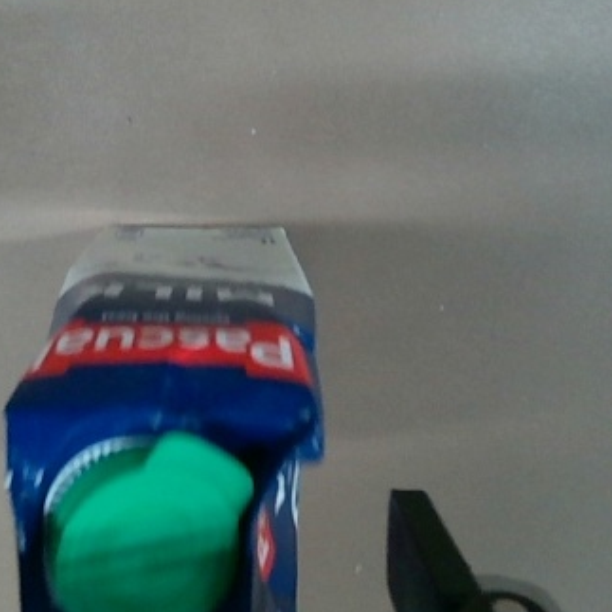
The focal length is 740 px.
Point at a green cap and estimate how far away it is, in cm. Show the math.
Pixel: (143, 533)
Edges: (84, 475), (217, 607)
Apparent size = √((217 − 84)² + (607 − 475)²) = 187 px
True size ≈ 3.0 cm
Distance = focal length × true size / apparent size = 740 × 3.0 / 187 = 11.9 cm
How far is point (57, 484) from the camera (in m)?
0.12
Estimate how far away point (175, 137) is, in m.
0.29
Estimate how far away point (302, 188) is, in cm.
30.0
